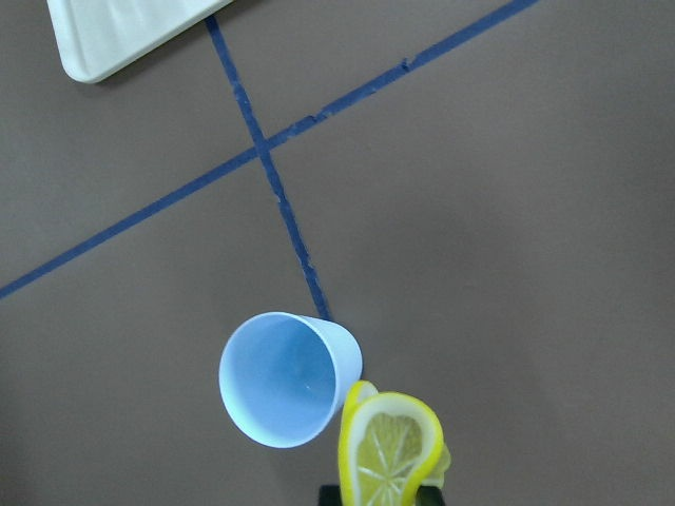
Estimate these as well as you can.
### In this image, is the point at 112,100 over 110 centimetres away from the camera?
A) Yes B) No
B

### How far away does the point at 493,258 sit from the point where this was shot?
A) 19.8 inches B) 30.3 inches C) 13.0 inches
C

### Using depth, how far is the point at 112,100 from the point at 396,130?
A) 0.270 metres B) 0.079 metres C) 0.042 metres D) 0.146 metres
A

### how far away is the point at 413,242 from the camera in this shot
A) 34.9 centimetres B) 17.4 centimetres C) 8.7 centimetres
A

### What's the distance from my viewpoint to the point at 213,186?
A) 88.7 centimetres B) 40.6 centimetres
B

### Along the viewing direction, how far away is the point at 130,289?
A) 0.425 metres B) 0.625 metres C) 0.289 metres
A

